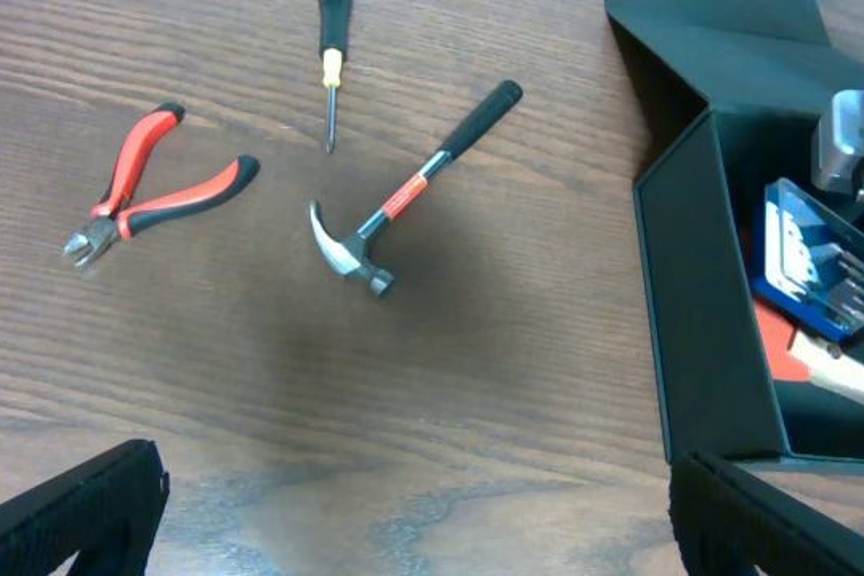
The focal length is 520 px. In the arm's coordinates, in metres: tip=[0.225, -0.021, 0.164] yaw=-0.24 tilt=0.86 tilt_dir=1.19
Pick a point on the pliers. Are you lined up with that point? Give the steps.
Pliers: at (116, 223)
Spot straight below the gripper: (362, 493)
Error right in the image ≈ -0.139 m
Error up in the image ≈ 0.133 m
Image right, in the arm's axes = (cos(yaw), sin(yaw)) = (cos(-0.24), sin(-0.24)) = (0.971, -0.238)
Image up, in the arm's axes = (-sin(yaw), cos(yaw)) = (0.238, 0.971)
Move = error right × image right + error up × image up = -0.139 × (0.971, -0.238) + 0.133 × (0.238, 0.971) = (-0.103, 0.162) m
Target = tip + move = (0.225, -0.021) + (-0.103, 0.162) = (0.122, 0.141) m
Distance to move = √((-0.103)² + 0.162²) = 0.192 m
Lined up (within 0.02 m)? 0.192 ≥ 0.02, so no
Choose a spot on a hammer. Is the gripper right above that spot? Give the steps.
Hammer: at (347, 255)
Spot straight below the gripper: (362, 493)
Error right in the image ≈ -0.014 m
Error up in the image ≈ 0.122 m
Image right, in the arm's axes = (cos(yaw), sin(yaw)) = (cos(-0.24), sin(-0.24)) = (0.971, -0.238)
Image up, in the arm's axes = (-sin(yaw), cos(yaw)) = (0.238, 0.971)
Move = error right × image right + error up × image up = -0.014 × (0.971, -0.238) + 0.122 × (0.238, 0.971) = (0.015, 0.122) m
Target = tip + move = (0.225, -0.021) + (0.015, 0.122) = (0.240, 0.101) m
Distance to move = √(0.015² + 0.122²) = 0.123 m
Lined up (within 0.02 m)? 0.123 ≥ 0.02, so no
